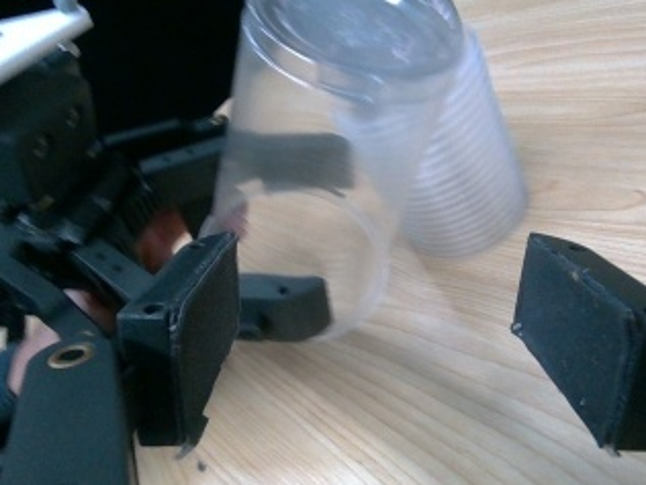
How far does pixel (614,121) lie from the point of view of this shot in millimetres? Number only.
236

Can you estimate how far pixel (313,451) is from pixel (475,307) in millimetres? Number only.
101

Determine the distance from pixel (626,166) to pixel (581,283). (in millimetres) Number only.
178

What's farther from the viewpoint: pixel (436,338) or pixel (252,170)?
pixel (436,338)

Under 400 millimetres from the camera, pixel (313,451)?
yes

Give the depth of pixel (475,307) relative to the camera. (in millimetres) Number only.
209

